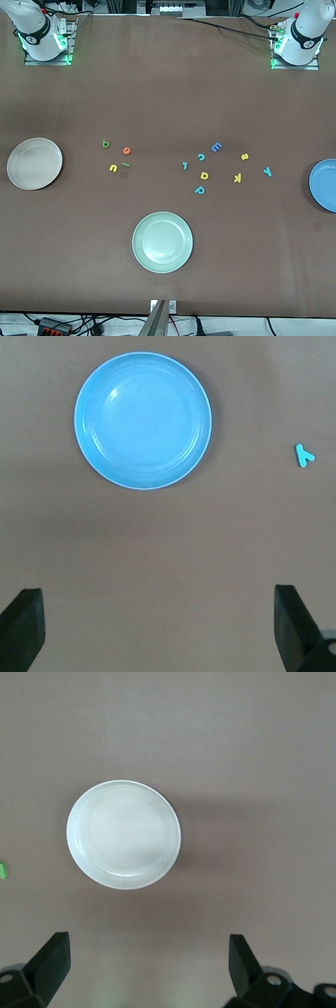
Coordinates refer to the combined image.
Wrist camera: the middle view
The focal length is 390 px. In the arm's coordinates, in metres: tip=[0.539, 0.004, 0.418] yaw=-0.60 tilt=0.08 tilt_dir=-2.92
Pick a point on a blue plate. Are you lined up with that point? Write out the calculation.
Blue plate: at (144, 419)
Spot straight below the gripper: (194, 446)
Gap right in the image ≈ -0.073 m
Gap up in the image ≈ 0.041 m
Image right, in the arm's axes = (cos(yaw), sin(yaw)) = (cos(-0.60), sin(-0.60)) = (0.825, -0.565)
Image up, in the arm's axes = (-sin(yaw), cos(yaw)) = (0.565, 0.825)
Move = gap right · image right + gap up · image up = -0.073 · (0.825, -0.565) + 0.041 · (0.565, 0.825) = (-0.037, 0.075) m
Goal = tip + move = (0.539, 0.004) + (-0.037, 0.075) = (0.502, 0.079) m
Length of the move = √((-0.037)² + 0.075²) = 0.084 m
Lined up (within 0.02 m)? 0.084 ≥ 0.02, so no
